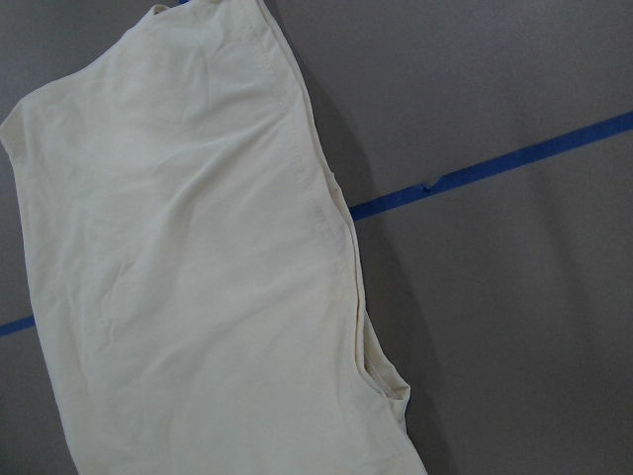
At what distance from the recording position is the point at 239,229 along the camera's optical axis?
33.4cm

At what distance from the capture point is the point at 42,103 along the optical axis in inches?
15.42

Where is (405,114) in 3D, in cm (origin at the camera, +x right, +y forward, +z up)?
(5.7, 30.0, 8.0)

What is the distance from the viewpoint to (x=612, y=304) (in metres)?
0.26

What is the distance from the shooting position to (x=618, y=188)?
26.2 cm

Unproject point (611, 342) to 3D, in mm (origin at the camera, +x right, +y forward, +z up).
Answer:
(171, 264, -62)

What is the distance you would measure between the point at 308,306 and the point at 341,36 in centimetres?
18.7

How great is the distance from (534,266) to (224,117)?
235 mm

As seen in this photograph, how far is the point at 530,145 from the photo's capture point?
0.28 metres

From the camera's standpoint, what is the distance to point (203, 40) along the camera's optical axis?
0.34m

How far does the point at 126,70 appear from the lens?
0.37 meters

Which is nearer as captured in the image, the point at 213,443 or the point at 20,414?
the point at 213,443

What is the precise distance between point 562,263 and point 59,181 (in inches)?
15.56

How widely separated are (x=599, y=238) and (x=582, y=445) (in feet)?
0.40

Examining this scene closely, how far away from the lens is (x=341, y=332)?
30.6 cm

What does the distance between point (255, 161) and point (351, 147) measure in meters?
0.07

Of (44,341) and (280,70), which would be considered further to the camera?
(44,341)

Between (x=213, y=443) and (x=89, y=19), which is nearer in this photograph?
(x=213, y=443)

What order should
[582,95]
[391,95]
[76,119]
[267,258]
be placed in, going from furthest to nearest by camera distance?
[76,119], [267,258], [391,95], [582,95]

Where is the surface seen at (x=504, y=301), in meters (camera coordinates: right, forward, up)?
(0.116, 0.283, -0.040)

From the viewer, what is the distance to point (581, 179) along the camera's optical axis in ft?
0.88

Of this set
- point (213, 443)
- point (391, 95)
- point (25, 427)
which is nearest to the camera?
point (391, 95)

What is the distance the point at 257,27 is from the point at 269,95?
1.97 inches
